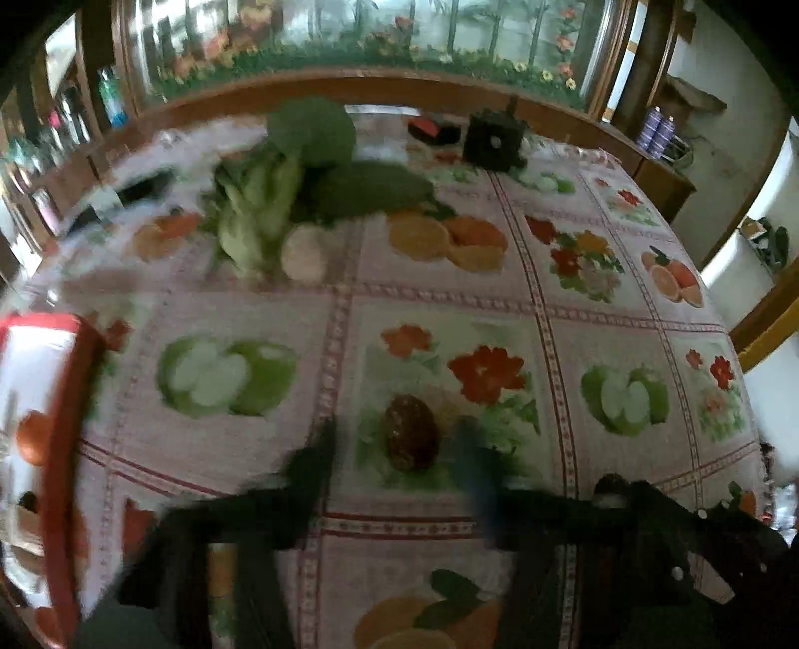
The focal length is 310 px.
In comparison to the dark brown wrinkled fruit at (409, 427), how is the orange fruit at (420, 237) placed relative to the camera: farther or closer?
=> farther
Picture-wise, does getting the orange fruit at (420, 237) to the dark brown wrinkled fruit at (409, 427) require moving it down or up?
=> down
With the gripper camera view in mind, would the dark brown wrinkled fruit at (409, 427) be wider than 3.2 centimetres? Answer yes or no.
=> no
